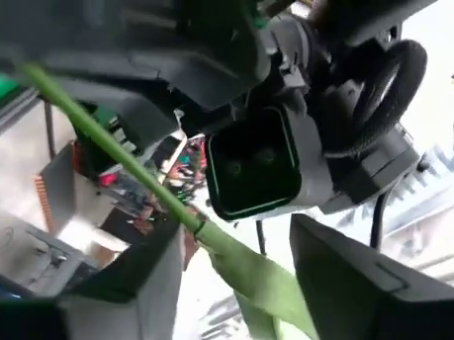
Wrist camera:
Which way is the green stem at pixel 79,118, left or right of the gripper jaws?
Left
